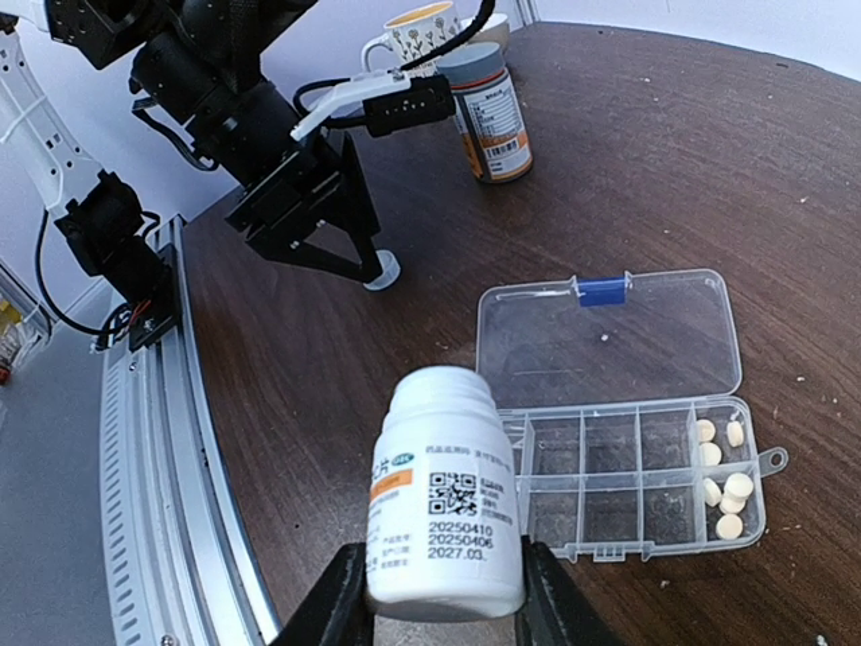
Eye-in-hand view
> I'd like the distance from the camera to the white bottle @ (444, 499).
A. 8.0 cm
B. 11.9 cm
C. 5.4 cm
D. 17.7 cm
A.
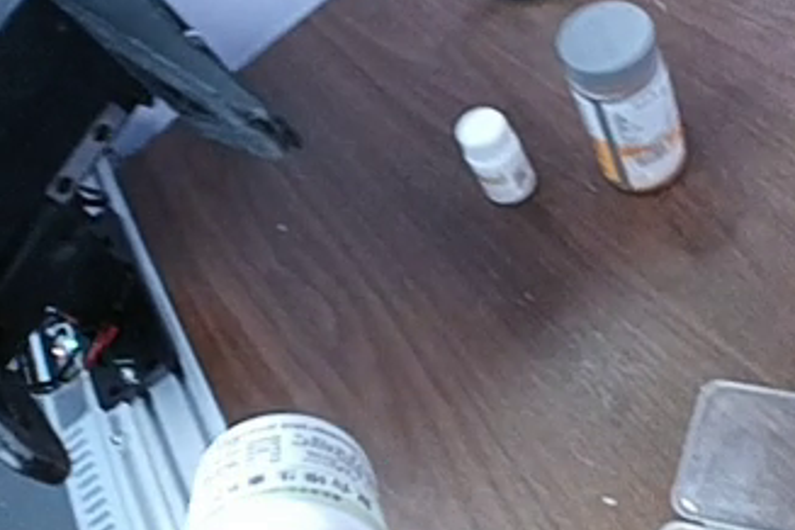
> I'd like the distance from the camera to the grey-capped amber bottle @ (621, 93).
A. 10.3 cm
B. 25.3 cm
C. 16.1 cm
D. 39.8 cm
D.
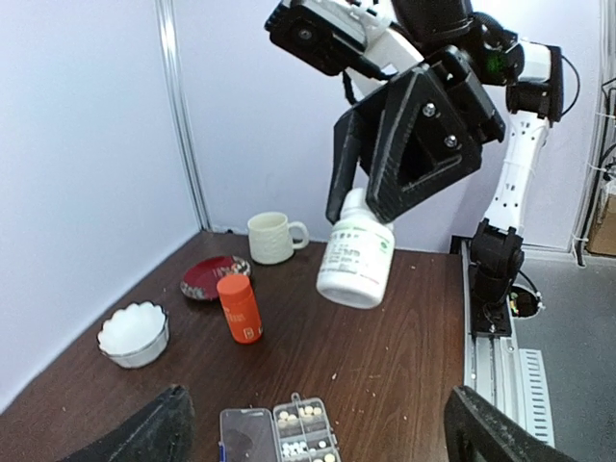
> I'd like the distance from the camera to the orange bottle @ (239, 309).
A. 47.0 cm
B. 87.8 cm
A.
